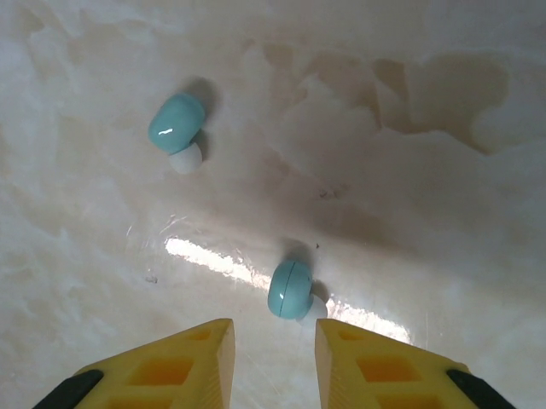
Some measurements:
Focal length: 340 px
Q1. checking depth order, the spot at pixel x=233, y=268 or the spot at pixel x=257, y=43 nearer the camera?
A1. It looks like the spot at pixel x=257, y=43 is nearer.

Q2. What distance separates the spot at pixel x=396, y=300 from the camera?
A2. The depth is 12.4cm.

Q3. For this image, determine the depth of the bench @ x=409, y=127.
A3. It's roughly 10.8cm from the lens.

Q4. is the camera less than 5cm away from the spot at pixel x=204, y=39
A4. No

Q5. How far away from the viewer does the spot at pixel x=481, y=78 sit?
A5. It's roughly 10.1cm from the lens.

Q6. What's the distance to the spot at pixel x=455, y=96 from the camera position?
A6. I'd estimate 10.4cm.

Q7. Please determine how far apart the bench @ x=409, y=127 and the spot at pixel x=455, y=96 are.
A7. Around 1.6cm.

